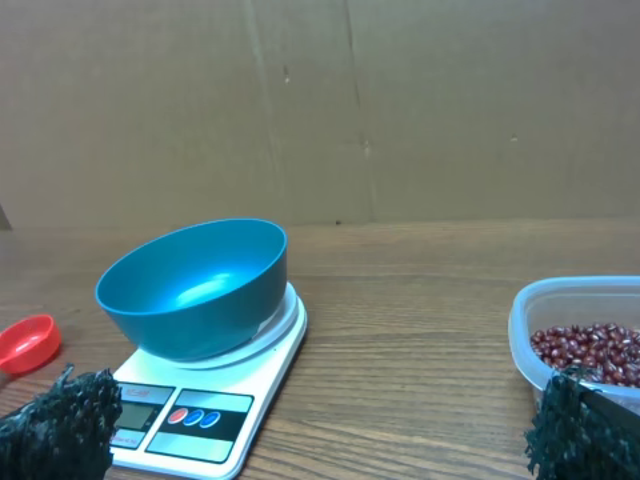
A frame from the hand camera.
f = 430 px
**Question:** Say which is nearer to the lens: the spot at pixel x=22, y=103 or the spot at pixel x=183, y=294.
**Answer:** The nearer to the camera, of the spot at pixel x=22, y=103 and the spot at pixel x=183, y=294, is the spot at pixel x=183, y=294.

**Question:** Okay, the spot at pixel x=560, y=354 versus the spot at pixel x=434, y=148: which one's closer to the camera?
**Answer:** Of the spot at pixel x=560, y=354 and the spot at pixel x=434, y=148, the one in front from the camera's view is the spot at pixel x=560, y=354.

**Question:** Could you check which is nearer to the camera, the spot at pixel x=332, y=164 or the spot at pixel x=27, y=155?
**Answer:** Comparing how far the spot at pixel x=332, y=164 and the spot at pixel x=27, y=155 are from the camera, the nearer is the spot at pixel x=332, y=164.

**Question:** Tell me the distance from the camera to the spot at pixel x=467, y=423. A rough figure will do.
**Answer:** The camera is separated from the spot at pixel x=467, y=423 by 30 cm.

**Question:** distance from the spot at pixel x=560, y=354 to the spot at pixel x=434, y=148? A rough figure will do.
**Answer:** A straight line from the spot at pixel x=560, y=354 to the spot at pixel x=434, y=148 would be 34 cm long.

